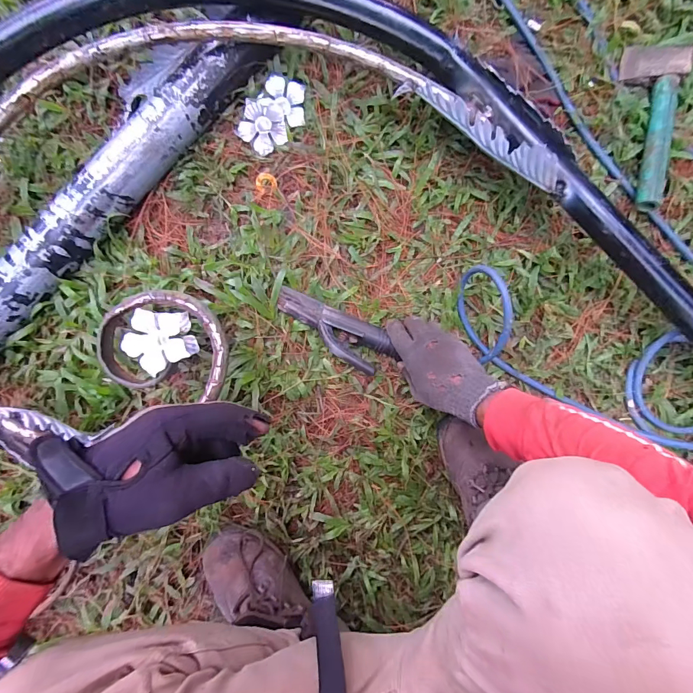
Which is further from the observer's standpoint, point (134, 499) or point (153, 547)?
point (153, 547)

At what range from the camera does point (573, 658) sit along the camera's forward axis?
174 millimetres

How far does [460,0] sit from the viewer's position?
0.594 meters

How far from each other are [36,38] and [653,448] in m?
0.836

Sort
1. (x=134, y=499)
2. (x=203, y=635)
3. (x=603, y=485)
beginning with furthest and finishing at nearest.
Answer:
1. (x=203, y=635)
2. (x=134, y=499)
3. (x=603, y=485)

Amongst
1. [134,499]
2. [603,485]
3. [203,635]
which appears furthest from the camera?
[203,635]

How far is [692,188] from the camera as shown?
620 millimetres

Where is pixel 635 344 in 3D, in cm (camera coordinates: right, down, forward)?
(46.4, -0.3, 60.8)

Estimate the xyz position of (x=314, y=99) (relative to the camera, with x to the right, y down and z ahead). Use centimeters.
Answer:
(-5.0, -38.0, 58.4)

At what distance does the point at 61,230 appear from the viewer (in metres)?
0.527

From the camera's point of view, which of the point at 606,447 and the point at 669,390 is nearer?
the point at 606,447

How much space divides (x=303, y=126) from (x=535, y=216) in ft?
1.292

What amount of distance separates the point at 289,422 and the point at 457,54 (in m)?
0.567

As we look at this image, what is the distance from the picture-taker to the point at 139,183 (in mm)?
551

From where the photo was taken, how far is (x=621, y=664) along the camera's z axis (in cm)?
16.2

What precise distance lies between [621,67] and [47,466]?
0.926 metres

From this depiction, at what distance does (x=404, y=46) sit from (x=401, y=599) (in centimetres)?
81.1

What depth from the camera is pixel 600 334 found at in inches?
24.16

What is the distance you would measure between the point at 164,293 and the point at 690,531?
0.525 m

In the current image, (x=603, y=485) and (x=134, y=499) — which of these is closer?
(x=603, y=485)

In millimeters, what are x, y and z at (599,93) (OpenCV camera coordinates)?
(413, -414, 619)

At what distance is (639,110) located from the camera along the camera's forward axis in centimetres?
60.5

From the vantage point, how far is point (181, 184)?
58.3 centimetres
